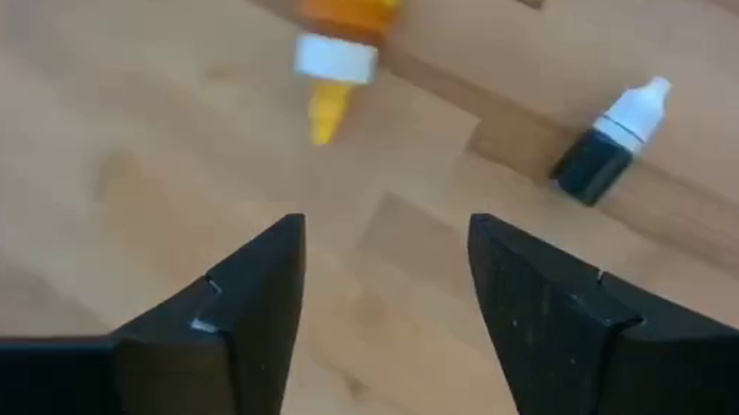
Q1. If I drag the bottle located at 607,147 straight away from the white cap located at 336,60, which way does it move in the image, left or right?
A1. right

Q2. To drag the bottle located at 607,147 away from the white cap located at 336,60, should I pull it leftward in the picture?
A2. no

